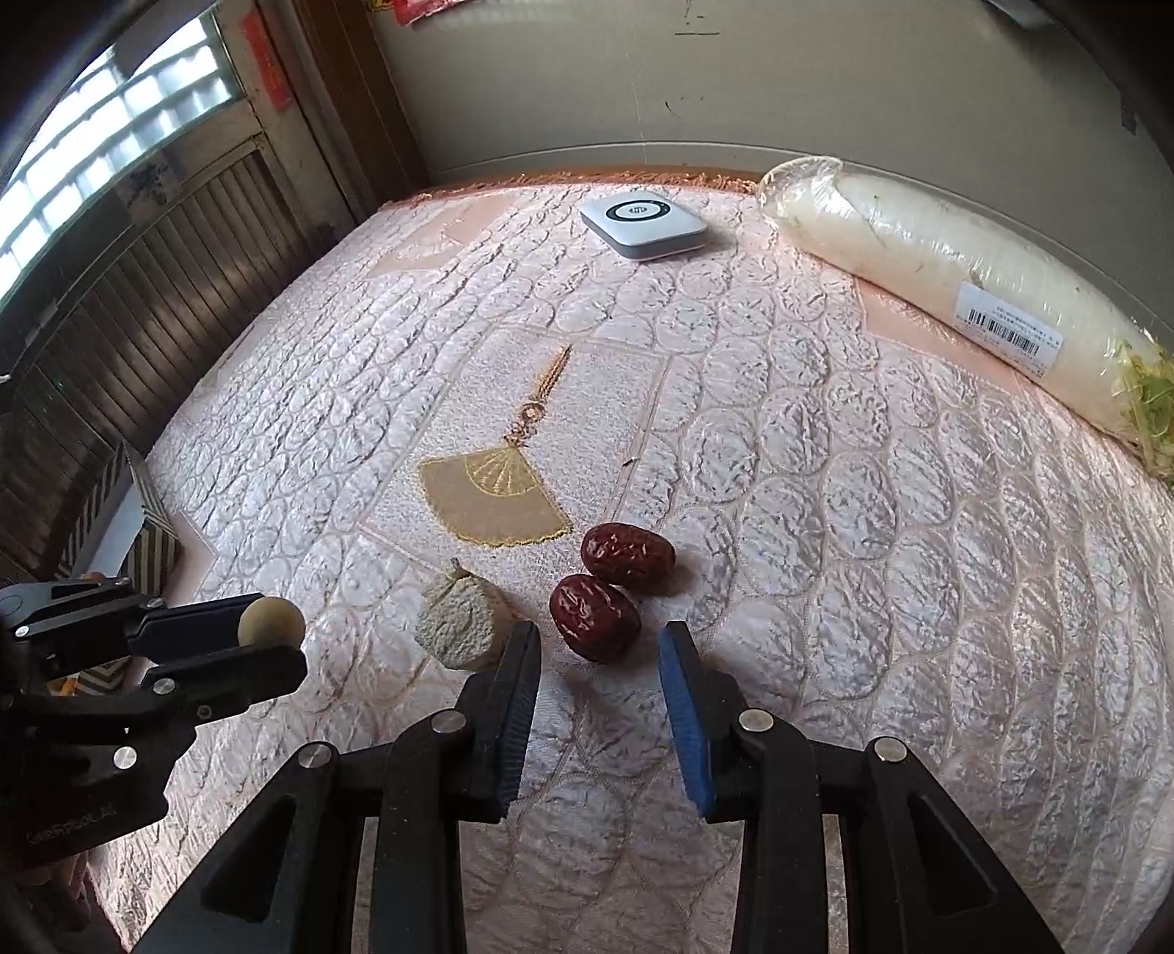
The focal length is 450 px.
What's the minimum gripper opening that fits around the wrinkled red date located at x=596, y=621 (centimeters)?
Answer:
It measures about 2.7 cm.
What depth does the camera see the wrinkled red date located at x=596, y=621 at (centimeters)?
Answer:
Roughly 12.0 cm.
